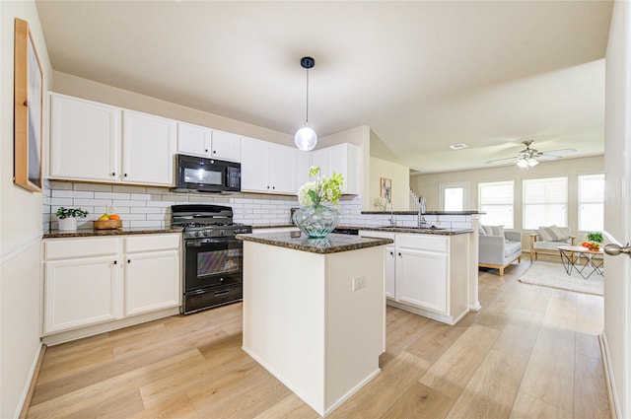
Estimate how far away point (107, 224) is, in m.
2.661
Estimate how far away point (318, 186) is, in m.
1.829
